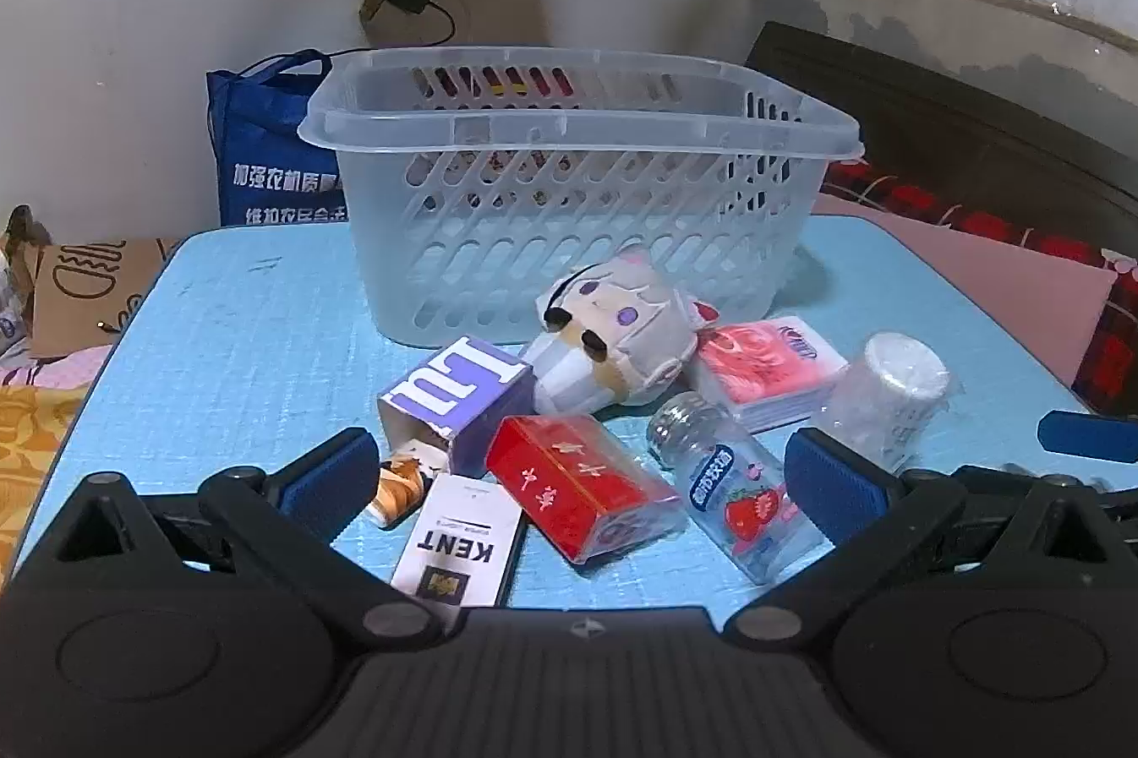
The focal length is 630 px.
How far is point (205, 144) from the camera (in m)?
0.833
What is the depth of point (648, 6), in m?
1.150
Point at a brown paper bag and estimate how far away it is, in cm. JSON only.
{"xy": [90, 287], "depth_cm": 73.6}
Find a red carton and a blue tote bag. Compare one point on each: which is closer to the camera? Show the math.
Red carton: at (573, 478), depth ≈ 20.7 cm
Blue tote bag: at (277, 177), depth ≈ 78.9 cm
Compare the depths: 20.7 < 78.9
Closer: red carton
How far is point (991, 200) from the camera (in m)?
0.883
